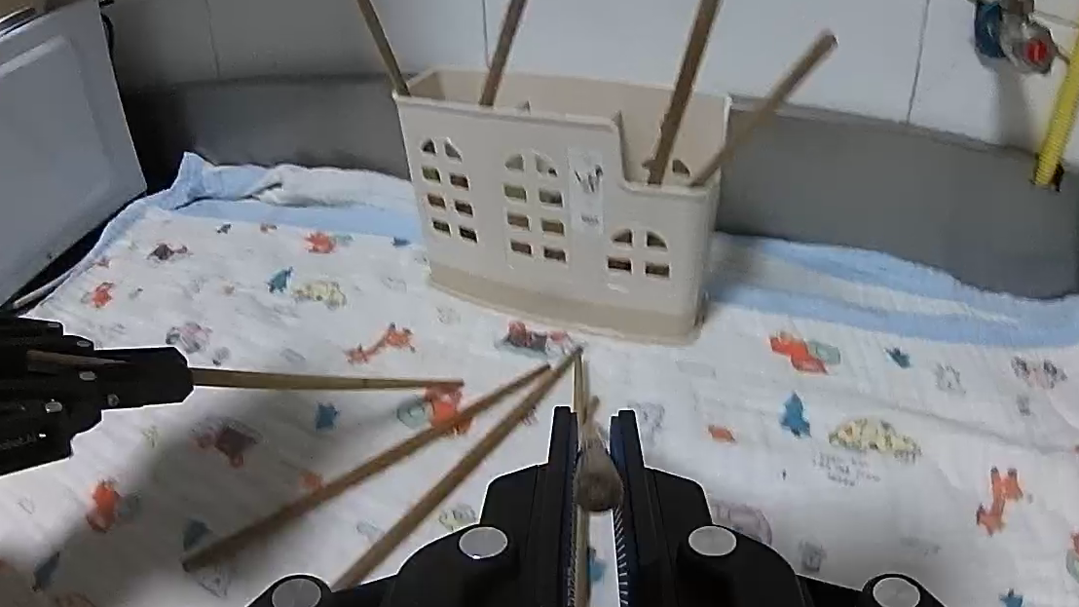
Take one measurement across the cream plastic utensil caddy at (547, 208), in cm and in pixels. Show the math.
True size ≈ 15.3 cm
Opposite edges: (533, 317), (565, 77)
Size in the image = sqrt((565 - 533)^2 + (317 - 77)^2) = 242 px
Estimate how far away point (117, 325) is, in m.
0.377
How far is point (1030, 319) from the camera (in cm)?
37.3
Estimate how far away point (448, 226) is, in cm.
38.1
